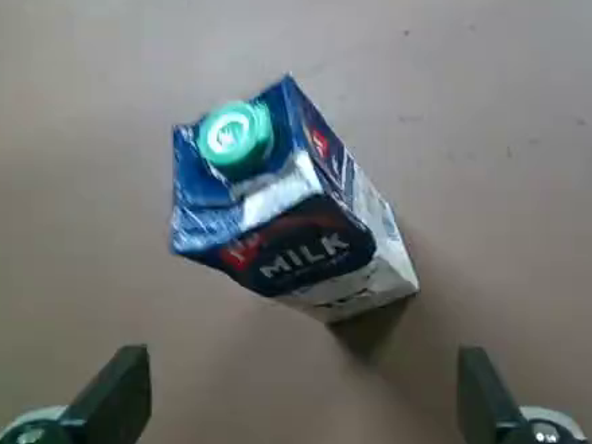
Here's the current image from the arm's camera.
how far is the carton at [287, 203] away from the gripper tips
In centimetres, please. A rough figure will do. 6 centimetres
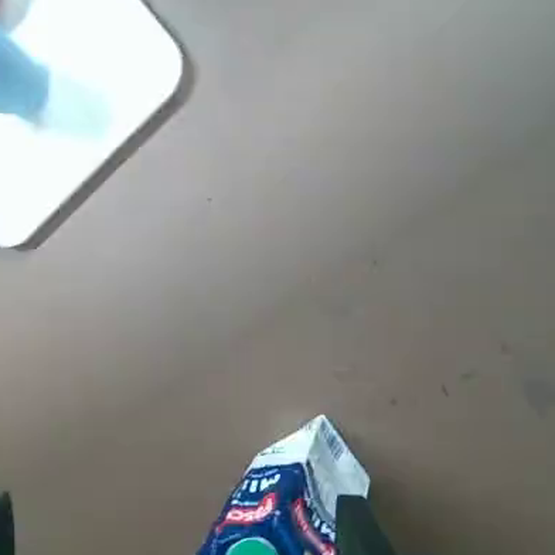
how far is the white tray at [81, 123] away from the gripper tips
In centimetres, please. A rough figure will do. 45 centimetres
